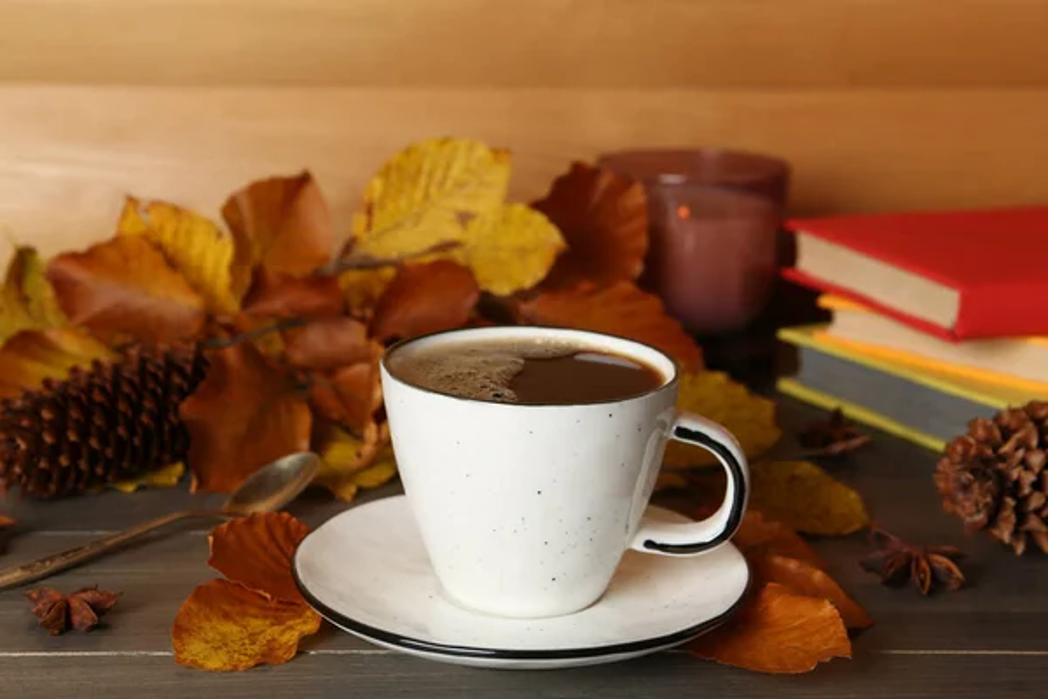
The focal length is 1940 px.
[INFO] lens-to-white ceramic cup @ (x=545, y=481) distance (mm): 596
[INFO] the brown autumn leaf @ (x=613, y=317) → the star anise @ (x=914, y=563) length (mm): 195
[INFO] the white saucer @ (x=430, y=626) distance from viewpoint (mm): 599
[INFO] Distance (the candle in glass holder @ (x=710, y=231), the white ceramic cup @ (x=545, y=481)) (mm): 315
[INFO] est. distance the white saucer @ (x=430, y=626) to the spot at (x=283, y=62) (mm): 404
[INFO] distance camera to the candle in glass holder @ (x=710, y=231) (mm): 886
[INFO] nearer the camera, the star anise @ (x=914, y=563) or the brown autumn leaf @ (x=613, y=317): star anise
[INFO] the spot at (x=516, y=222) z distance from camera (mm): 829
